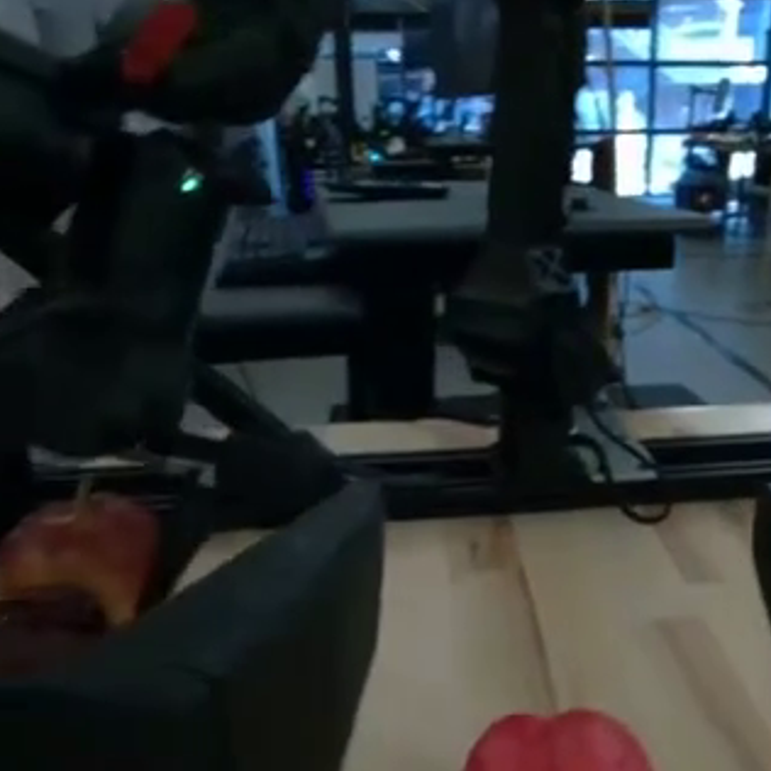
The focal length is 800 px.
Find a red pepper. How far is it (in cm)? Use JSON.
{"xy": [562, 764], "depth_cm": 25.1}
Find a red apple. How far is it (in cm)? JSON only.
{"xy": [81, 545], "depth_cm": 36.4}
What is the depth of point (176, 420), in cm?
32.8
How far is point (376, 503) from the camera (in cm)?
10.2
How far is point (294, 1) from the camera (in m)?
0.334
